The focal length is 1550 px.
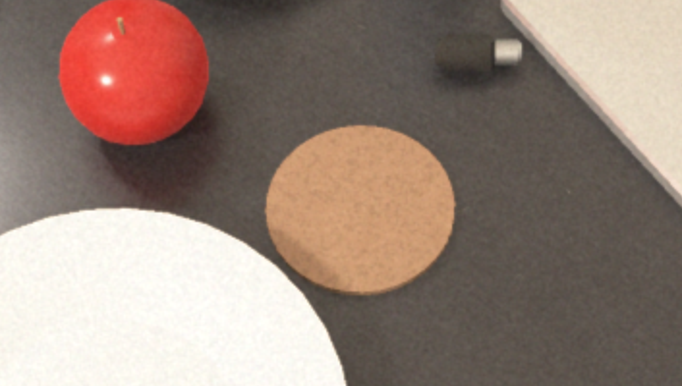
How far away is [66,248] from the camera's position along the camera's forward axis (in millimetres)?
704

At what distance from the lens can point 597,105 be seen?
0.739 m

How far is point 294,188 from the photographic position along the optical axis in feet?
2.397

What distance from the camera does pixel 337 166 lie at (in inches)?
28.94
